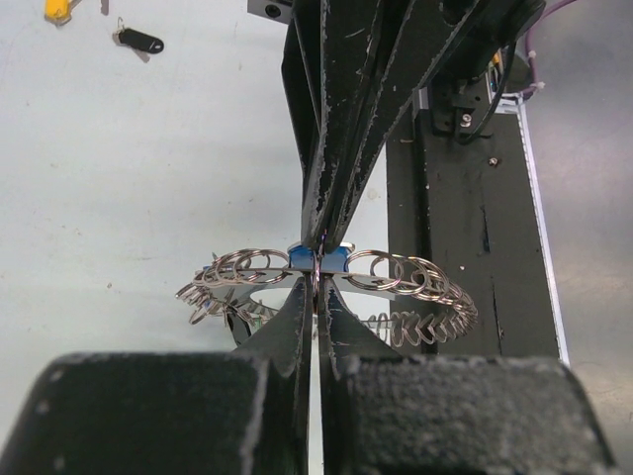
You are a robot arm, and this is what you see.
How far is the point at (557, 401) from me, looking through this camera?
1.3 inches.
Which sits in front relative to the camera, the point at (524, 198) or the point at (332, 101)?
The point at (332, 101).
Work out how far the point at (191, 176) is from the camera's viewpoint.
14.8 inches.
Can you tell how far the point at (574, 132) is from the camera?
17.8 inches.
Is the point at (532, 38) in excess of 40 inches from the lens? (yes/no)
No.
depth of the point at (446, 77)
17.4 inches.
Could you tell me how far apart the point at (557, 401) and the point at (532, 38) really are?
23.6 inches.
